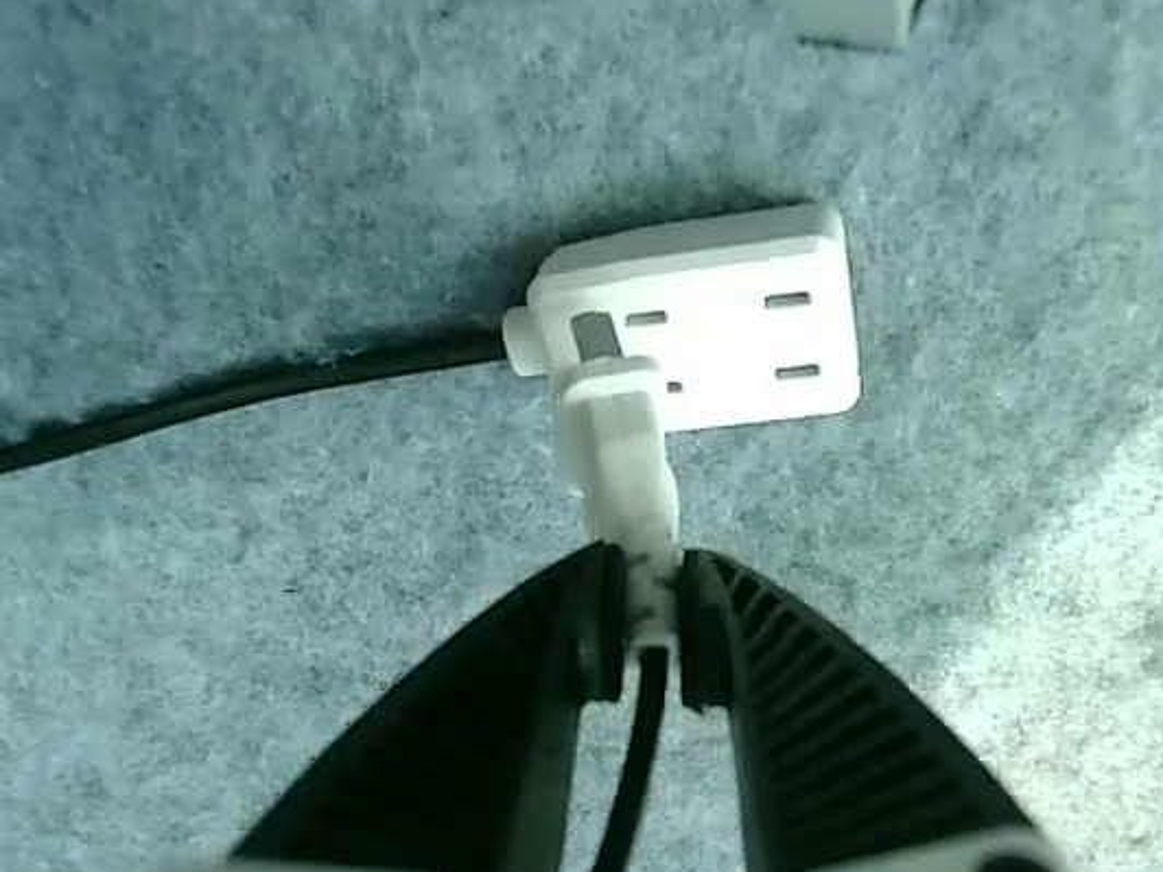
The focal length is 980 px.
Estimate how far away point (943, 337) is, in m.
0.17
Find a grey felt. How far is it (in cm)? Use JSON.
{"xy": [318, 92], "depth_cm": 15.4}
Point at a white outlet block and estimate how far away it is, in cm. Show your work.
Location: (735, 300)
Edge pixels: (507, 350), (851, 304)
Apparent size = √((851 − 507)² + (350 − 304)²) = 347 px
True size ≈ 5.6 cm
Distance from the camera = focal length × true size / apparent size = 980 × 5.6 / 347 = 15.8 cm
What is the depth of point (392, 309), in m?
0.17
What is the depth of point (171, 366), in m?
0.18
